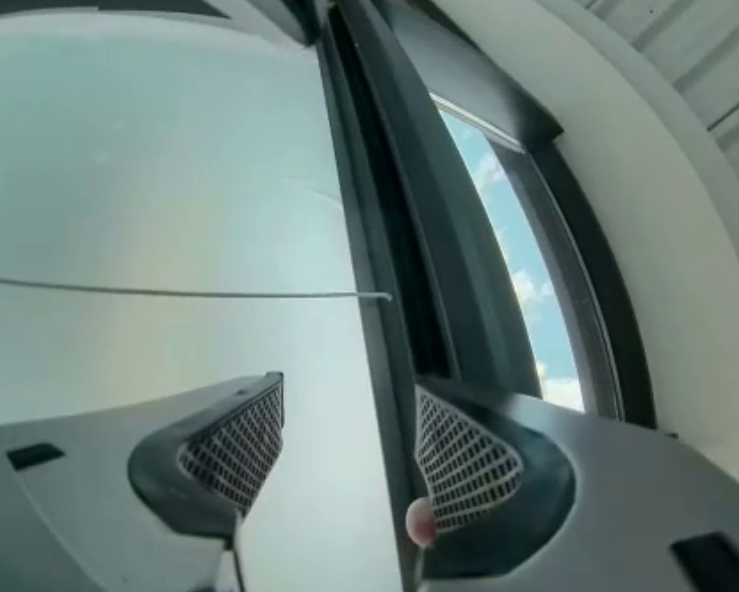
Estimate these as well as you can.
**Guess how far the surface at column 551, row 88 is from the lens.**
About 60.9 cm from the camera.

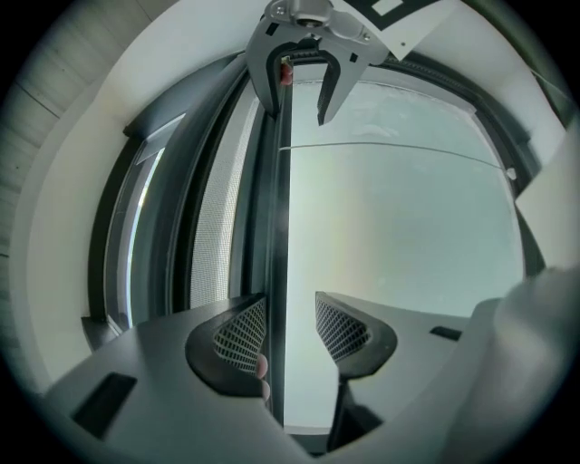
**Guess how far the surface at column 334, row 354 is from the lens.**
About 8.2 cm from the camera.

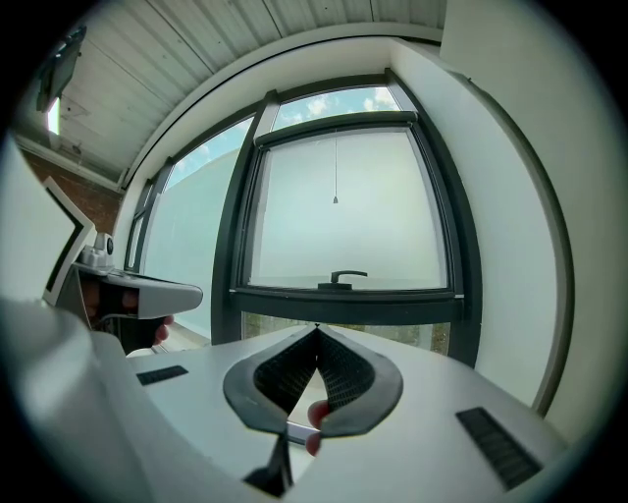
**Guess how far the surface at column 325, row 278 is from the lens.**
About 54.3 cm from the camera.

